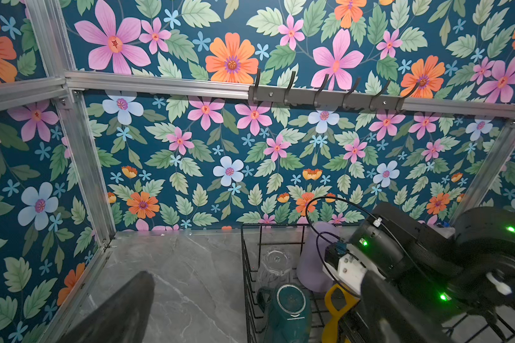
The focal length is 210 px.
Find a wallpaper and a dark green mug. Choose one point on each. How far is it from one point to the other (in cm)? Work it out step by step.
Wallpaper: at (32, 243), depth ≈ 39.5 cm
Dark green mug: at (283, 302), depth ≈ 32.9 cm
Offset in the image plane ≈ 46.9 cm
Depth offset = 39.5 - 32.9 = 6.6 cm
Distance = sqrt(offset in the image plane^2 + depth offset^2) = sqrt(46.9^2 + 6.6^2) = 47.4 cm
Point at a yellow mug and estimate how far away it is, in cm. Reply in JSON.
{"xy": [337, 314], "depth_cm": 30.2}
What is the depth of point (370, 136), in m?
0.61
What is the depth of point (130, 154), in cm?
53.6
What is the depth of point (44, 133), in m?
0.41
